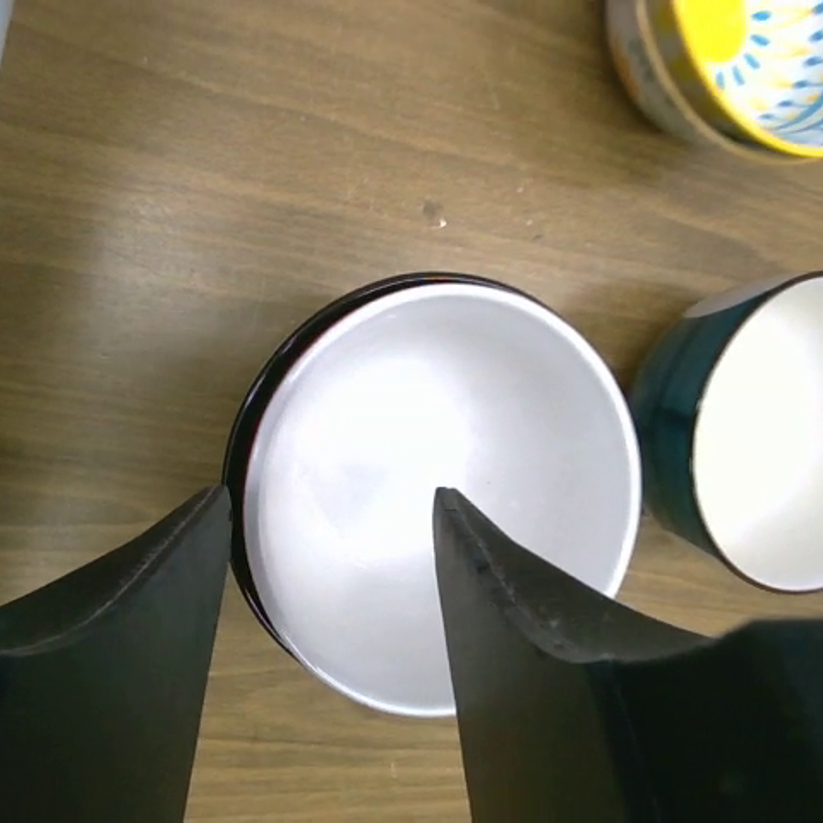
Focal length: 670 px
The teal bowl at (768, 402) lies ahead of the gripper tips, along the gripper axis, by 99 millimeters.
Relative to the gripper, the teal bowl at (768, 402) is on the right.
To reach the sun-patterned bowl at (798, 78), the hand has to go right.
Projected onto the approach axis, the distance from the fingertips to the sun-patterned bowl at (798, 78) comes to 179 millimeters.
